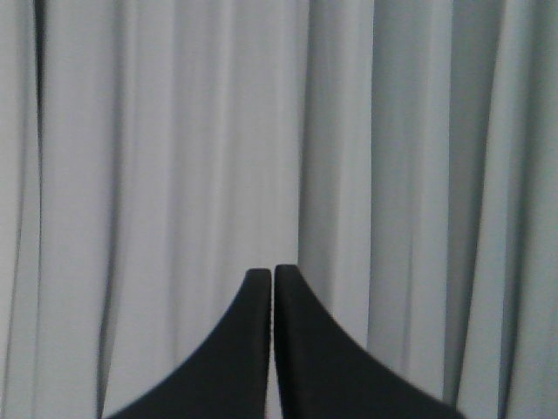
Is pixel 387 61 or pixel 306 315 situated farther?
pixel 387 61

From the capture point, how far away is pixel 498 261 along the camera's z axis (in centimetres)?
63.8

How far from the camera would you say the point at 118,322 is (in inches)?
25.29

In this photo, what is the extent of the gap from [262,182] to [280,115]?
0.10 metres

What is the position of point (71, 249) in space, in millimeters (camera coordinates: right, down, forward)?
(-307, 87, 637)

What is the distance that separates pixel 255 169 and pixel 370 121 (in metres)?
0.19

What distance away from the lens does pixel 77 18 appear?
0.60m

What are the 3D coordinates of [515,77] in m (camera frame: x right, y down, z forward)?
(0.344, -0.164, 0.628)

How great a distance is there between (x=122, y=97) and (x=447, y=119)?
1.570 ft

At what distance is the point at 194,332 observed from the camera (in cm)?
66.5

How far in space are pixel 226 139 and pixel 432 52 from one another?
0.32 meters

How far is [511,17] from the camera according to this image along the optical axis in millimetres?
610

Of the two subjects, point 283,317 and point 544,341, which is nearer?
point 283,317

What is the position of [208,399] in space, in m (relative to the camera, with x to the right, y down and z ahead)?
(-0.010, 0.031, 0.064)

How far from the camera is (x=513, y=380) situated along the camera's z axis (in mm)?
660

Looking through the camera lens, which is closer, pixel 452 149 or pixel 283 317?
pixel 283 317

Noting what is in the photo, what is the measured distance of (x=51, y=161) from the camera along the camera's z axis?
0.62 meters

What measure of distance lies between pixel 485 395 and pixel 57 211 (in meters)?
0.70

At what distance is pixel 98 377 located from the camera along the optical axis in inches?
26.08

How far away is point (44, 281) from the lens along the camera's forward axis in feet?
2.10

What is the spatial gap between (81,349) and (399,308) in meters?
0.48
